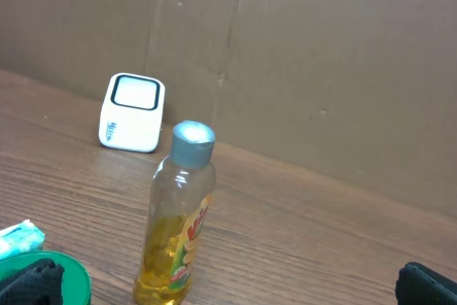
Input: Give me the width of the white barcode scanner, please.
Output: Approximately 0.087 metres.
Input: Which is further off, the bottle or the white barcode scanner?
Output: The white barcode scanner.
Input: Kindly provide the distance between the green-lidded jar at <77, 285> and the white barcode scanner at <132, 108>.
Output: Approximately 0.357 metres.
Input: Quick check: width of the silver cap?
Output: Approximately 0.028 metres.
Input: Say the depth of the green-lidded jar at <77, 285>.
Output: Approximately 0.194 metres.
